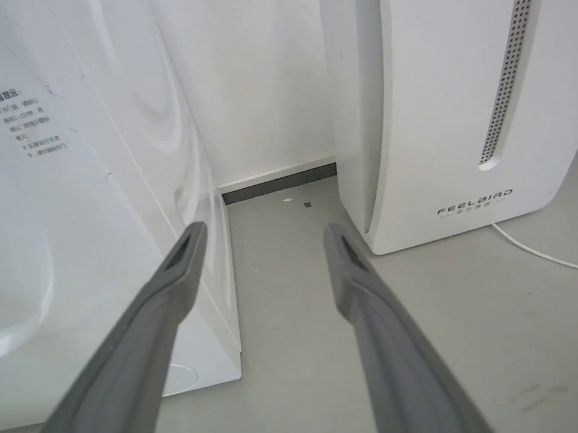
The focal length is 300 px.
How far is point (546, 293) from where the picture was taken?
0.52 m

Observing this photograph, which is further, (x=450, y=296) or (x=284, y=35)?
(x=284, y=35)

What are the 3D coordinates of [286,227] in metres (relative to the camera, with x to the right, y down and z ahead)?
(-0.008, 0.028, 0.761)

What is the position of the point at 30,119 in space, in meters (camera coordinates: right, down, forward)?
(-0.174, -0.066, 0.178)

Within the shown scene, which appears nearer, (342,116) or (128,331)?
(128,331)

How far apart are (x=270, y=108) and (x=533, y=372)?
2.276ft

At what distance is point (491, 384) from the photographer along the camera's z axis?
0.43 m

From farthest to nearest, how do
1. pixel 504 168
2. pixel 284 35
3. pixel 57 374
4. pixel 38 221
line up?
1. pixel 284 35
2. pixel 504 168
3. pixel 57 374
4. pixel 38 221

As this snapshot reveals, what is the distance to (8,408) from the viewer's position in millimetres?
397

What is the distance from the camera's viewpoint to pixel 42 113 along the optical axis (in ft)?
0.59

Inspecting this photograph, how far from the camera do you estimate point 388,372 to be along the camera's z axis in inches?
2.64

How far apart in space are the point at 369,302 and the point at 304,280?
0.56 m

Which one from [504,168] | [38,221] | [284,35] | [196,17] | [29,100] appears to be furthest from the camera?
[284,35]

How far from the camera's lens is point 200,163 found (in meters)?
0.62

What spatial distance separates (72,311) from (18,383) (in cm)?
20.1

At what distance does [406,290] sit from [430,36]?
41.5 cm

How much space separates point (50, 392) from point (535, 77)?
0.82 metres

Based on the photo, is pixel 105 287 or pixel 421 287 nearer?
pixel 105 287

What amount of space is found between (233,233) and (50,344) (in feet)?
1.62

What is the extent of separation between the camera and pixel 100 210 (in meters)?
0.23

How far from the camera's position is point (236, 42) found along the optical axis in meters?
0.63

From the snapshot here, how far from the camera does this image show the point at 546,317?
1.611ft

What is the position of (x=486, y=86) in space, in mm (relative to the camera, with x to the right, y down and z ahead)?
(264, -175, 414)
